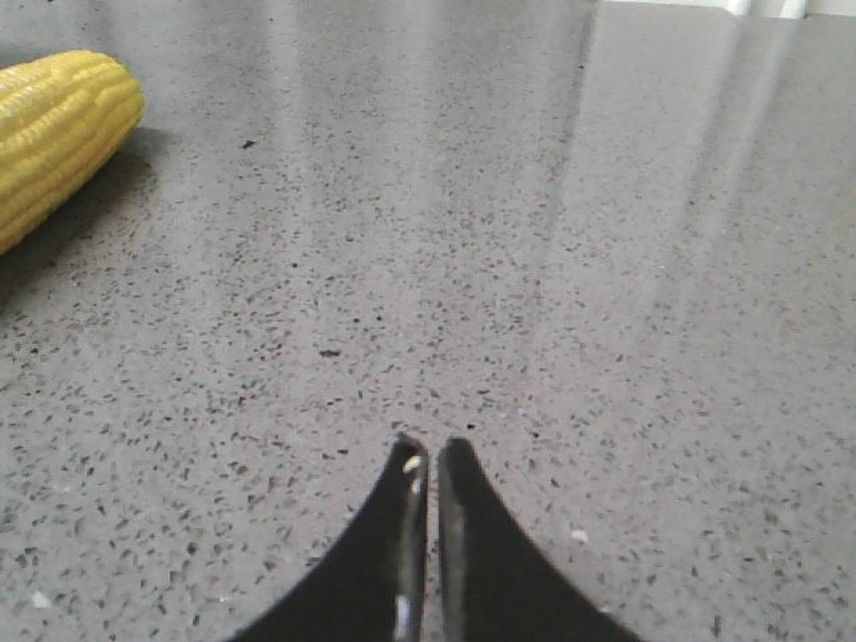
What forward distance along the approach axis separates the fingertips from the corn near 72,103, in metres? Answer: 0.160 m.
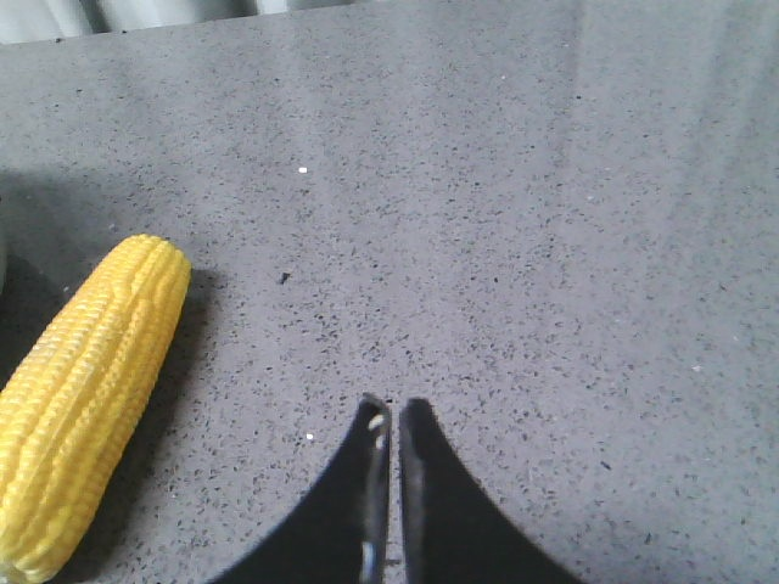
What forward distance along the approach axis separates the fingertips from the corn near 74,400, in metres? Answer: 0.097 m.
